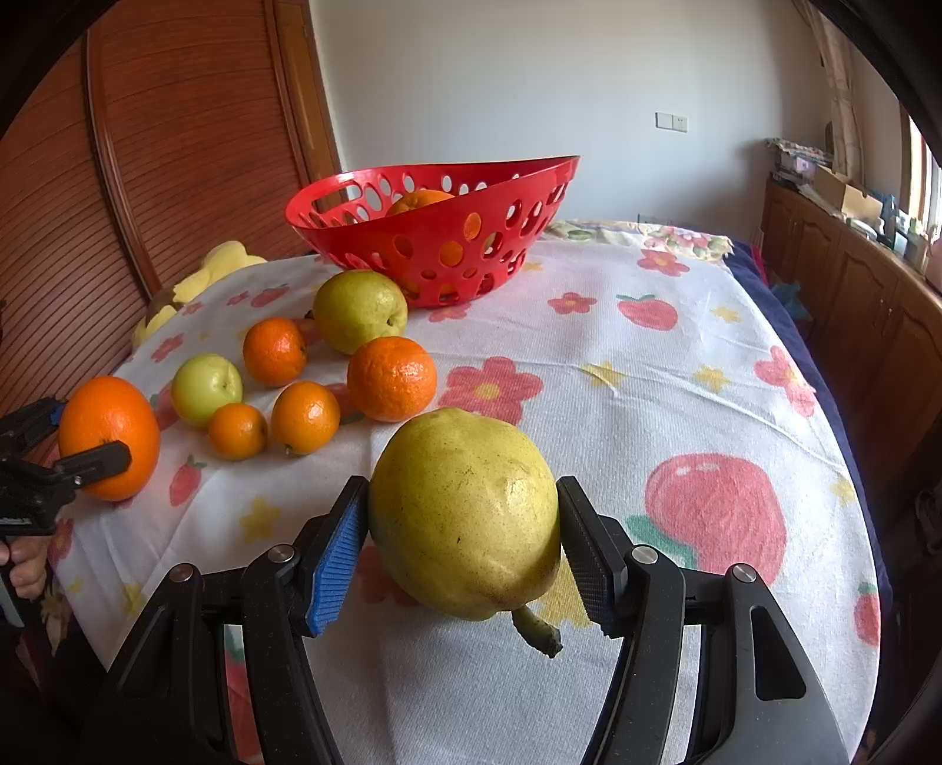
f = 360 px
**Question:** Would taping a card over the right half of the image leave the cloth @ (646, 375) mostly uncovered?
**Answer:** no

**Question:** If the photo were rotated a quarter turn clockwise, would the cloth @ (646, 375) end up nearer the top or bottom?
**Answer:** bottom

